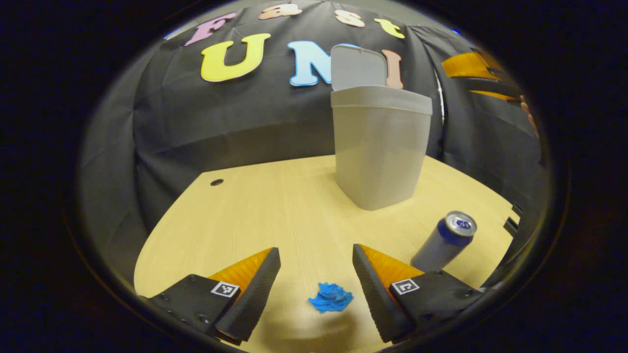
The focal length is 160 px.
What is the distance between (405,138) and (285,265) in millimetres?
370

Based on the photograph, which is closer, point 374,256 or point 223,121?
point 374,256

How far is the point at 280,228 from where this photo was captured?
0.332 meters

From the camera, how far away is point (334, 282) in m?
0.199

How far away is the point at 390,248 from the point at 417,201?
8.59 inches

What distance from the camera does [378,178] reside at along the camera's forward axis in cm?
31.8

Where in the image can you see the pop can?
[444,240]

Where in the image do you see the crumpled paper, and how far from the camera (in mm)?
(331, 297), 161 mm

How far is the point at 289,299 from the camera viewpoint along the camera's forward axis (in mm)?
171

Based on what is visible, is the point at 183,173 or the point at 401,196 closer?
the point at 401,196

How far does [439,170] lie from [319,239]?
69.3 centimetres

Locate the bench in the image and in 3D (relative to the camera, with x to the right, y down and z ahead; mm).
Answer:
(246, 206), at (-187, 81, 416)

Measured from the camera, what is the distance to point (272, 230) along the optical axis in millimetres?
324

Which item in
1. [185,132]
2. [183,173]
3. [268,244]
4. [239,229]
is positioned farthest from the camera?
[183,173]

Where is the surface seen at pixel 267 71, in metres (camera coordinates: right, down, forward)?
(-0.207, -0.586, 0.543)

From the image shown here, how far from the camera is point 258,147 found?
28.59 inches

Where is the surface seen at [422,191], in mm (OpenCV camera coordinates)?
(360, 38, 419)

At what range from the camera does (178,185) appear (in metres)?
0.747

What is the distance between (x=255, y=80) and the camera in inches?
21.90

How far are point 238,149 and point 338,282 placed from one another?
0.754 meters
